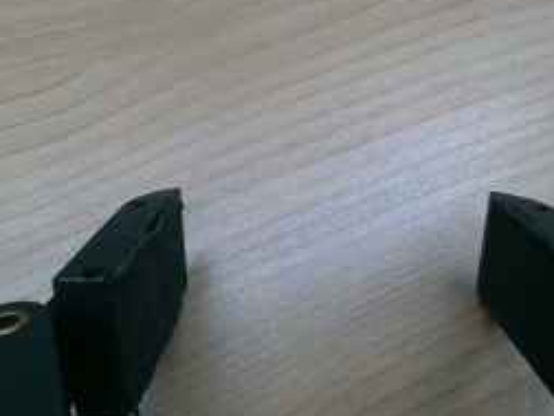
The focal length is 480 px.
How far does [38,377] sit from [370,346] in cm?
6.6

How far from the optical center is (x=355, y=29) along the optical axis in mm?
146

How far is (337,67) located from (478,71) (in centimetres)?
4.1

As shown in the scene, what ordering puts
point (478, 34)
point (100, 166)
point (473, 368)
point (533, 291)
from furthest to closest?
point (478, 34) > point (100, 166) > point (473, 368) > point (533, 291)

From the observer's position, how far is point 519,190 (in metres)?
0.118

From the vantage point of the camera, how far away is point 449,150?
0.124 meters

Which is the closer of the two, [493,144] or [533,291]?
[533,291]

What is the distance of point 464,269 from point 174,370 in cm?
6.7

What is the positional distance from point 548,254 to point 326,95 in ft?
0.253

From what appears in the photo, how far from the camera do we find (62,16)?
0.492 feet

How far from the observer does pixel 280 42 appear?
0.470 feet

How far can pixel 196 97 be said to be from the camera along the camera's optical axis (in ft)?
0.437

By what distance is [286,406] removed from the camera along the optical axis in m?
0.095

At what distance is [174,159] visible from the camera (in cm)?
12.3

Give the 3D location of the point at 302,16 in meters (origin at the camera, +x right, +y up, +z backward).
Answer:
(0.008, 0.061, -0.149)

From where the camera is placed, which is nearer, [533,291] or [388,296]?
[533,291]

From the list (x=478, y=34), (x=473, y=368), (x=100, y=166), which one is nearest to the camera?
(x=473, y=368)

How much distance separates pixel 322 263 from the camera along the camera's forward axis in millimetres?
109

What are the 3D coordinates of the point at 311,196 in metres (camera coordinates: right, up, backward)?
(0.008, 0.003, -0.118)

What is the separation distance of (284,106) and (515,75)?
0.069 m

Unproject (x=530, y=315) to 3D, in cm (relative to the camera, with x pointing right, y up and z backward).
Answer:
(4.2, -1.8, -7.8)

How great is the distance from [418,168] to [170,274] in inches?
2.76

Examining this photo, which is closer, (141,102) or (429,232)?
(429,232)
